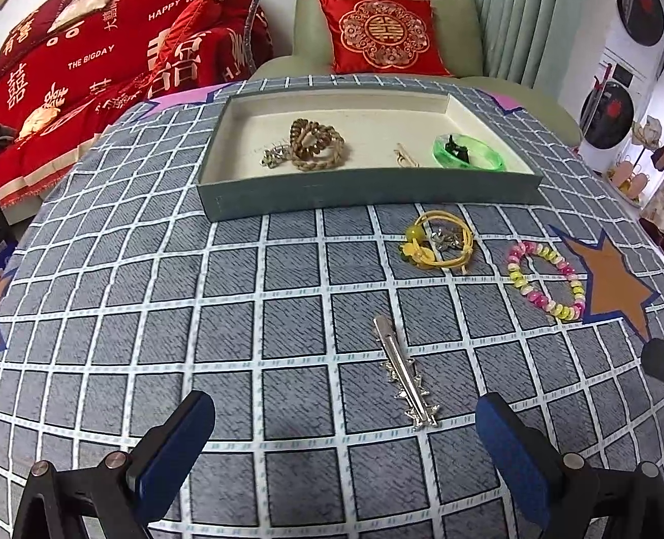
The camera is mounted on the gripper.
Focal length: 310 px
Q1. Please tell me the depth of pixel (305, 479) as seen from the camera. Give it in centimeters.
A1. Somewhere near 11.8 cm.

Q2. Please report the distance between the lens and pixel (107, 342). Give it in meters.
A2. Roughly 0.159 m.

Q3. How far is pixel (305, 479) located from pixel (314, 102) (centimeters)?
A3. Around 38.4 cm.

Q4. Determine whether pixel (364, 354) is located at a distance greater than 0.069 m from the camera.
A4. Yes

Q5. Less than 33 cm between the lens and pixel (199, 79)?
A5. No

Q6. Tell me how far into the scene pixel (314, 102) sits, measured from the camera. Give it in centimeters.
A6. 35.3 cm, roughly.

